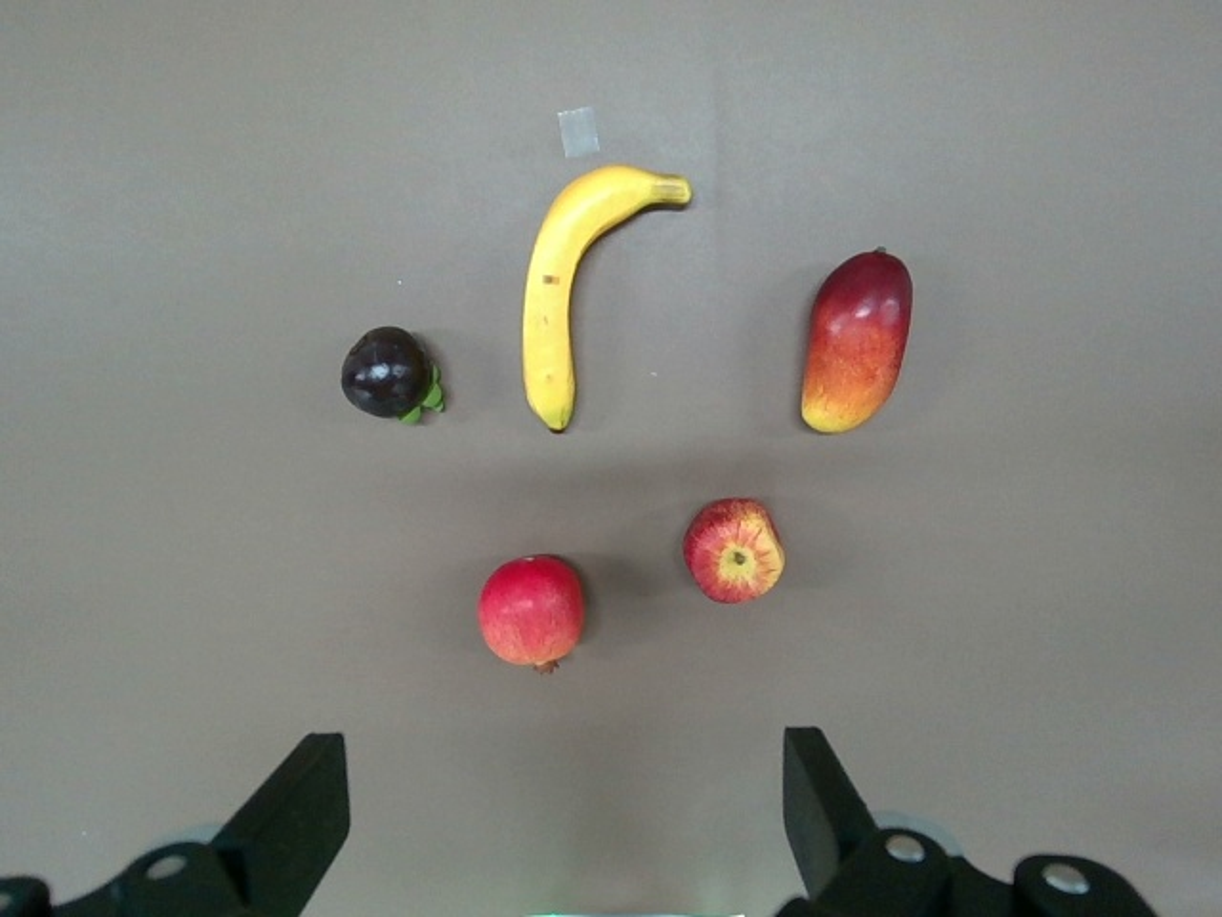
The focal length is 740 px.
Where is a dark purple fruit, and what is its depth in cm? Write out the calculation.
Location: (388, 377)
Endpoints: (342, 374), (436, 374)
Apparent size = 436 - 342 = 94 px
Actual size ≈ 6.2 cm
Distance = focal length * actual size / apparent size = 740 * 6.2 / 94 = 48.8 cm
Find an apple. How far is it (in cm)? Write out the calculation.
Location: (732, 545)
Endpoints: (713, 504), (752, 599)
Apparent size = sqrt((752 - 713)^2 + (599 - 504)^2) = 103 px
Actual size ≈ 7.0 cm
Distance = focal length * actual size / apparent size = 740 * 7.0 / 103 = 50.3 cm
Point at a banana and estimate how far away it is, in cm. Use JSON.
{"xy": [600, 199], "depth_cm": 47.7}
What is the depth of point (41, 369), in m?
0.559
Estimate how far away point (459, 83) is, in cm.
49.7
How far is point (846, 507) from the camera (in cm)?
55.1
